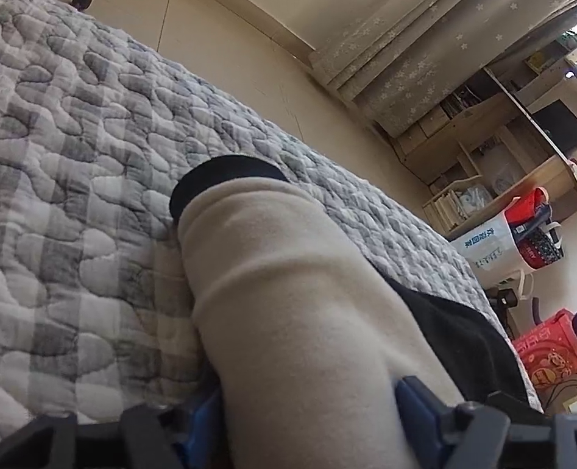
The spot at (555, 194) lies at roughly 1.85 metres from the camera.
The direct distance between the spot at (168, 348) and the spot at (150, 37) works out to 1.34 metres.
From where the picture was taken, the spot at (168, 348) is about 0.15 metres away.
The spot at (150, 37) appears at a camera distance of 1.26 metres.
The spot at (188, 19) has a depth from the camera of 1.55 metres.
